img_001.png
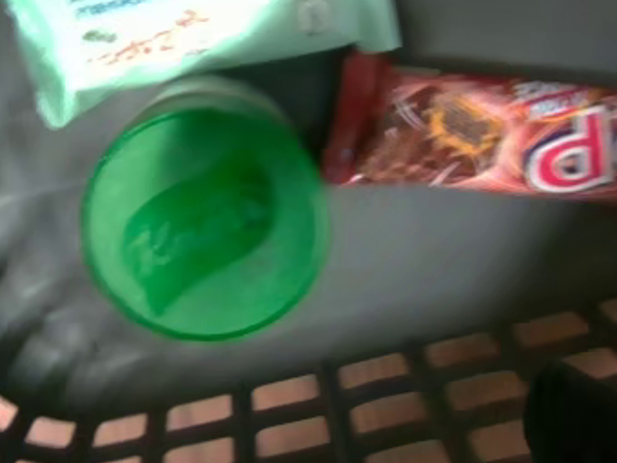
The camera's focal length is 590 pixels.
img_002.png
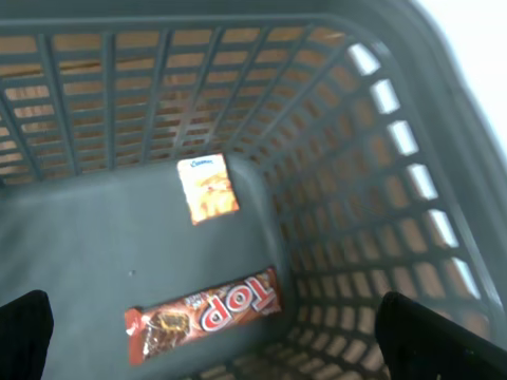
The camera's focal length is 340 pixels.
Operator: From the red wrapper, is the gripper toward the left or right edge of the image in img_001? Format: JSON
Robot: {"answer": "left"}
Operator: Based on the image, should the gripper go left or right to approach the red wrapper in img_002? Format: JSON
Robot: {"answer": "left"}
